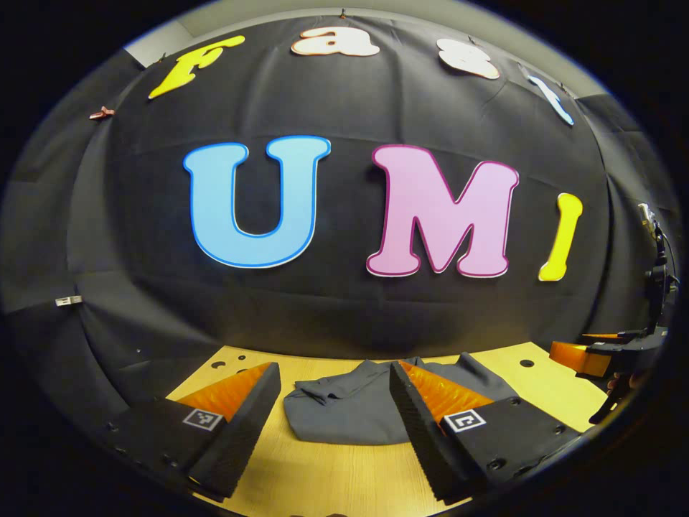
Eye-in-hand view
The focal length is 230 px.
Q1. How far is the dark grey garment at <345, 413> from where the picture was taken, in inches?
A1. about 15 in

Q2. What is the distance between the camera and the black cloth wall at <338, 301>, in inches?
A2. about 20 in

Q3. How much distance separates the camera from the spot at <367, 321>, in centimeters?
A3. about 53 cm

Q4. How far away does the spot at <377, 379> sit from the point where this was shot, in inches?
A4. about 19 in

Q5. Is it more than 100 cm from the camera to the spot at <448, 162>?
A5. no

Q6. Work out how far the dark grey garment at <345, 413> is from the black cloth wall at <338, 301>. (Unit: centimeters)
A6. about 29 cm

